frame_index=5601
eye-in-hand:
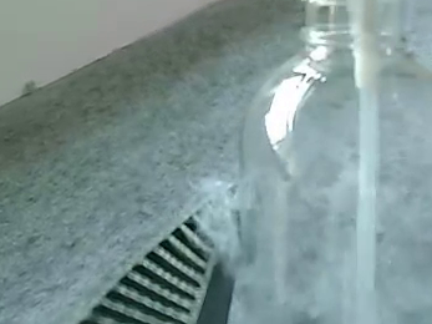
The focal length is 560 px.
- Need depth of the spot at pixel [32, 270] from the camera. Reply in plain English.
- The estimated depth of the spot at pixel [32, 270] from the camera is 0.323 m.
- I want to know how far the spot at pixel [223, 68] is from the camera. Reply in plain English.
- In camera coordinates, the spot at pixel [223, 68] has a depth of 0.479 m.
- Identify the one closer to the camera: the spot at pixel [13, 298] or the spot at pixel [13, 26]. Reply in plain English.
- Of the spot at pixel [13, 298] and the spot at pixel [13, 26], the one in front from the camera's view is the spot at pixel [13, 298].
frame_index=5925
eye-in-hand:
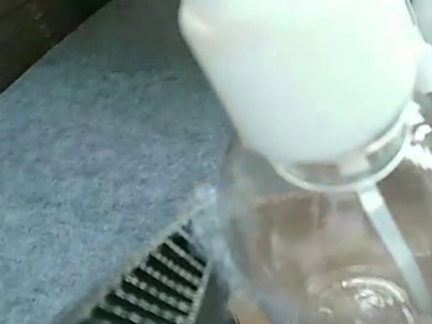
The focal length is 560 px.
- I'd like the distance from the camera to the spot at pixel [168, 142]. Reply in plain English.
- The estimated depth of the spot at pixel [168, 142] from the camera is 0.399 m.
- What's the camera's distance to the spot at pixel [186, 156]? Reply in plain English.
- Relative to the camera, the spot at pixel [186, 156] sits at a depth of 0.384 m.
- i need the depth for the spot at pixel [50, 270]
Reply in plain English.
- The spot at pixel [50, 270] sits 0.351 m from the camera.
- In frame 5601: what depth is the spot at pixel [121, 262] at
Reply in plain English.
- The estimated depth of the spot at pixel [121, 262] from the camera is 0.313 m.
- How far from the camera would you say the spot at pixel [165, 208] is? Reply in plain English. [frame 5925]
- Judging by eye, the spot at pixel [165, 208] is 0.355 m from the camera.
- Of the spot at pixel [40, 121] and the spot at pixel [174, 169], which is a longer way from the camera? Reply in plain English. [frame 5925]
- Of the spot at pixel [40, 121] and the spot at pixel [174, 169], the camera is farther from the spot at pixel [40, 121].
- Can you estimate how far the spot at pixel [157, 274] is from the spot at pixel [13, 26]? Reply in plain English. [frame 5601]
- The Euclidean distance from the spot at pixel [13, 26] to the spot at pixel [157, 274] measures 0.425 m.
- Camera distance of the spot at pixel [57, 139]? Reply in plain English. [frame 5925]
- From the lens, the spot at pixel [57, 139] is about 0.445 m away.
